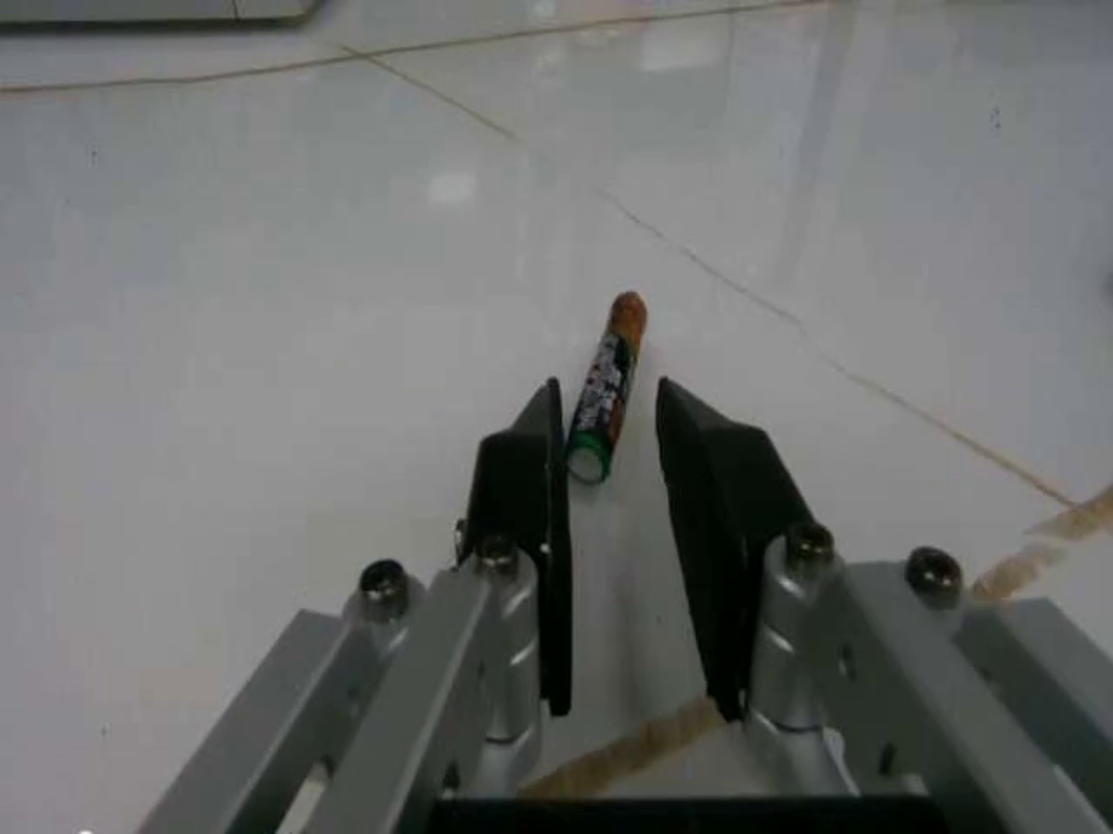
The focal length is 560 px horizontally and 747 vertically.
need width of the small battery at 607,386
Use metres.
0.010 metres
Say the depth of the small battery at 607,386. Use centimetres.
12.9 centimetres
